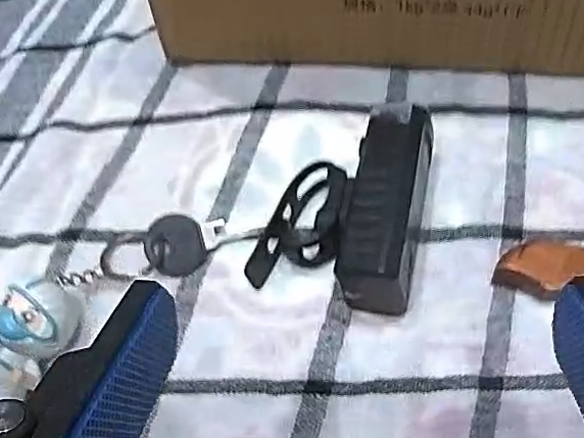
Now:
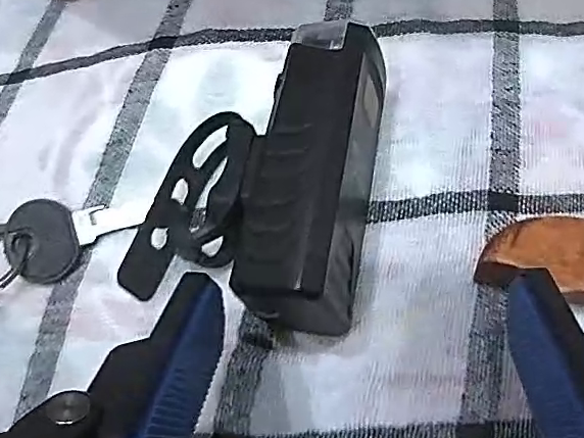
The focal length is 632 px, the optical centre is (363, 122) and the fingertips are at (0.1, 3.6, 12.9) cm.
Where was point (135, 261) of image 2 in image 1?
[255, 261]
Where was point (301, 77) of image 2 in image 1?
[380, 140]
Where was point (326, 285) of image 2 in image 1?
[399, 278]
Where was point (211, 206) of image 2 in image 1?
[317, 224]
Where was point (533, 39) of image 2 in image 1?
[537, 121]
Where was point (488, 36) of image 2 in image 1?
[505, 118]
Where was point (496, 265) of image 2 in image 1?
[507, 271]
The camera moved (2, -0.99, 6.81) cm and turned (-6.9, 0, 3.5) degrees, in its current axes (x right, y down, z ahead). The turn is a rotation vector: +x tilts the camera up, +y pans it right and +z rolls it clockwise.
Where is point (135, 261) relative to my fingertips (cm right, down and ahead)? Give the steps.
Match in image 1: (255, 261)
Lens distortion: too large to triangulate
Estimated depth ≈ 13.9 cm
Right of the camera ≈ -5.4 cm
Down from the camera ≈ 3.3 cm
From the fingertips = (right, down, depth) − fingertips = (-5.4, 3.3, 13.9) − (0.1, 3.6, 12.9) = (-5.5, -0.3, 1.0) cm
Between the fingers? no
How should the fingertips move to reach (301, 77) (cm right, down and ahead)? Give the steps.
Match in image 1: (380, 140)
Lens distortion: small
With the camera's turn undone = (380, 140) rotated by (6.9, 0, -3.5) degrees = (379, 63)
Disparity in x = 379 − 301 = 78 px
Pixels from centre = 379 − 363 = 16 px
Depth = (focal length × move right − pixels from centre × move ahead) / disparity = (632 × 2 − 16 × 6.81) / 78 = (1264 − 108.96) / 78 = 1155.04 / 78 = 14.8 cm
Right of the camera = (x − centre x) × depth / focal length = (301 − 363) × 14.8 / 632 = -1.5 cm
Down from the camera = (y − centre y) × depth / focal length = (77 − 122) × 14.8 / 632 = -1.1 cm
From the fingertips = (right, down, depth) − fingertips = (-1.5, -1.1, 14.8) − (0.1, 3.6, 12.9) = (-1.6, -4.7, 1.9) cm
Between the fingers? no
